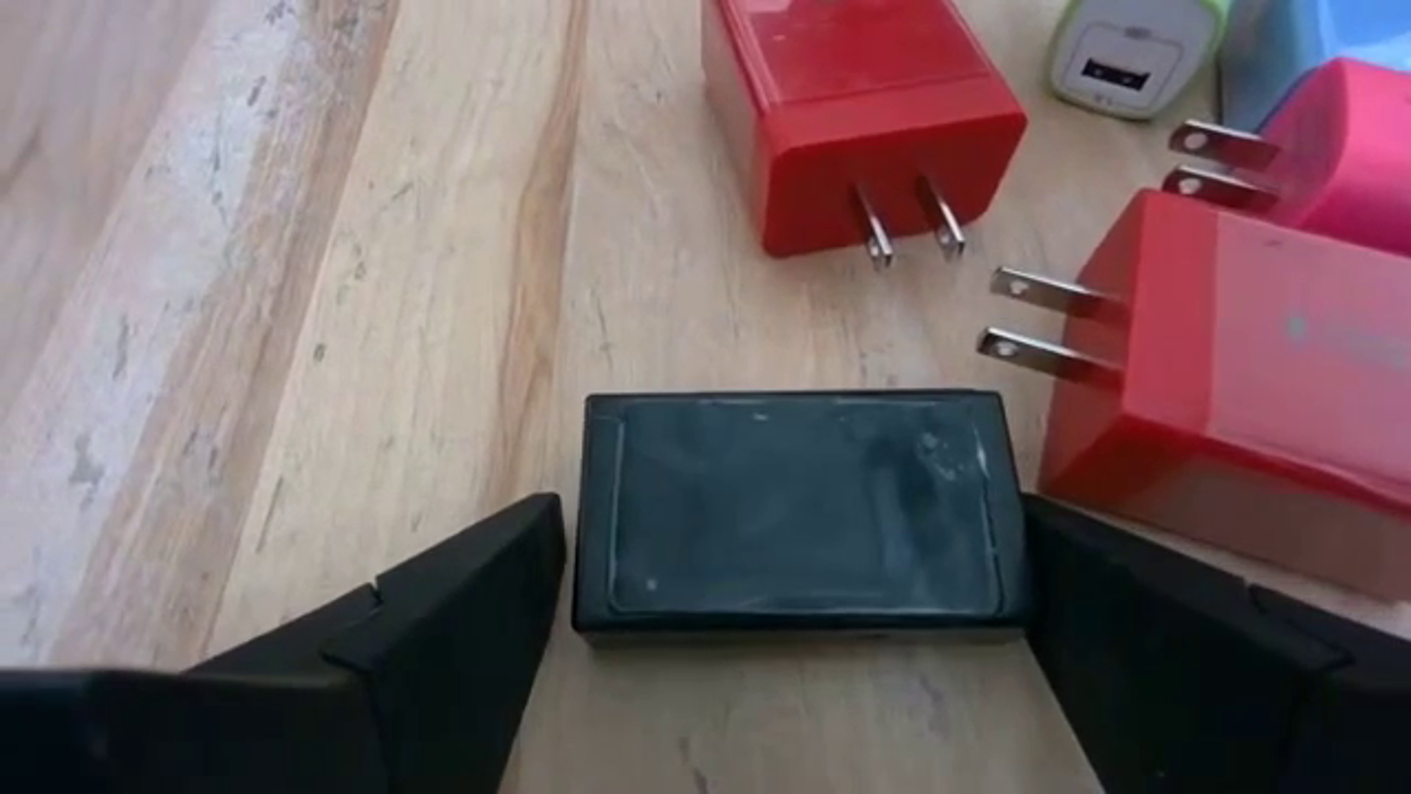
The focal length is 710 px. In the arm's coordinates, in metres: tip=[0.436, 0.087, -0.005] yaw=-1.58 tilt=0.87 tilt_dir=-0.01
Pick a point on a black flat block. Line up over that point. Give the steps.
Black flat block: at (799, 512)
Spot straight below the gripper: (778, 518)
Gap right in the image ≈ 0.001 m
Gap up in the image ≈ -0.004 m
Image right, in the arm's axes = (cos(yaw), sin(yaw)) = (cos(-1.58), sin(-1.58)) = (-0.009, -1.000)
Image up, in the arm's axes = (-sin(yaw), cos(yaw)) = (1.000, -0.009)
Move = gap right × image right + gap up × image up = 0.001 × (-0.009, -1.000) + (-0.004) × (1.000, -0.009) = (-0.004, -0.001) m
Goal = tip + move = (0.436, 0.087) + (-0.004, -0.001) = (0.432, 0.086) m
Length of the move = √((-0.004)² + (-0.001)²) = 0.004 m
Lined up before moving (within 0.02 m)? 0.004 < 0.02, so yes
